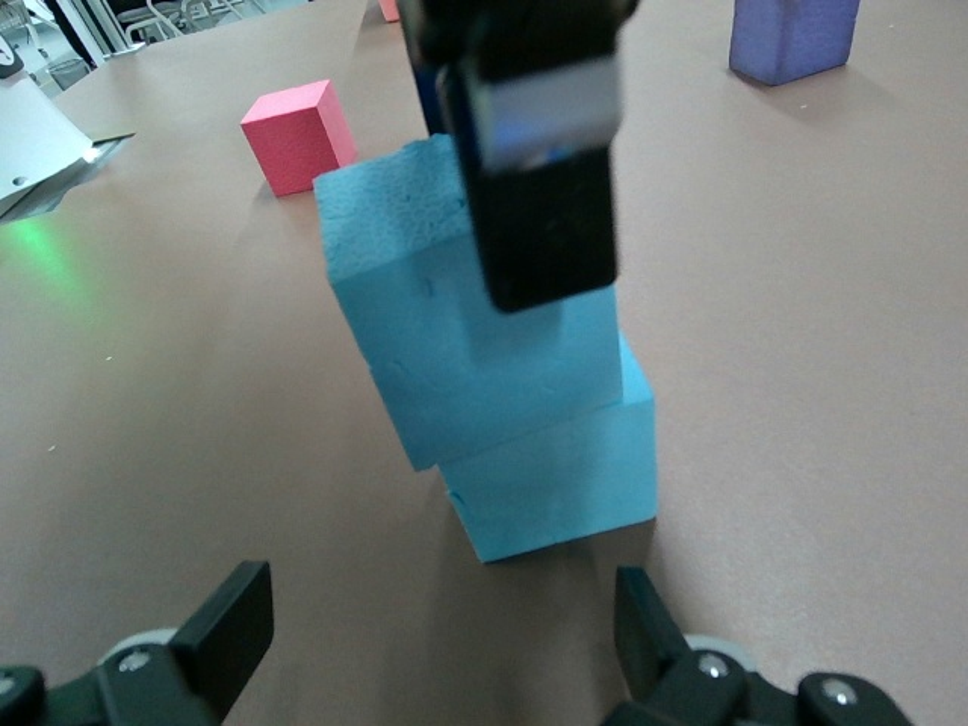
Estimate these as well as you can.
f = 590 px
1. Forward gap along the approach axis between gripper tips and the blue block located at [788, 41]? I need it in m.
approximately 0.269 m
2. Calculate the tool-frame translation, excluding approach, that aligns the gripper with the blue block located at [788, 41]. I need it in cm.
22.3 cm to the right, 25.6 cm up
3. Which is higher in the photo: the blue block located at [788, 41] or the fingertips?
the blue block located at [788, 41]
